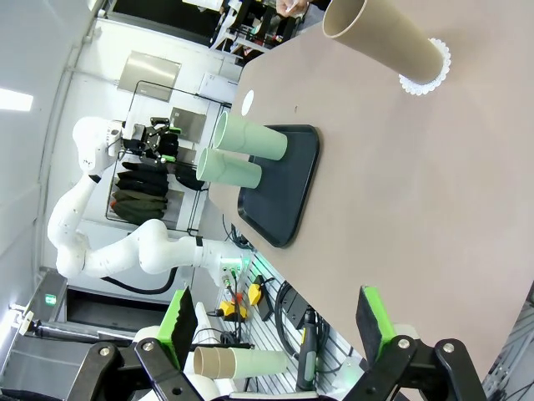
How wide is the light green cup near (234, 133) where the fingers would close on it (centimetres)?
About 7.1 centimetres.
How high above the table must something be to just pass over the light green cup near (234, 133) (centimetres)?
About 16.3 centimetres.
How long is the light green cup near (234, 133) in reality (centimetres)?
About 16.9 centimetres.
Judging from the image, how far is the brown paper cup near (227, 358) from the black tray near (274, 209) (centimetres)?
About 39.8 centimetres.
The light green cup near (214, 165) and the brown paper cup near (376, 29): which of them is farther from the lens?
The light green cup.
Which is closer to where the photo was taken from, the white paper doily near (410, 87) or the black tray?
The white paper doily.
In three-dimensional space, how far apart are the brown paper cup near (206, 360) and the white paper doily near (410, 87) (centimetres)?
About 72.3 centimetres.
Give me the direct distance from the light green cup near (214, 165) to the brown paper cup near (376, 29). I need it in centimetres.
About 51.6 centimetres.
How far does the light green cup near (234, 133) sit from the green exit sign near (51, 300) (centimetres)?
About 502.1 centimetres.
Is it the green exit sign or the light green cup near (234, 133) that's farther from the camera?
The green exit sign.
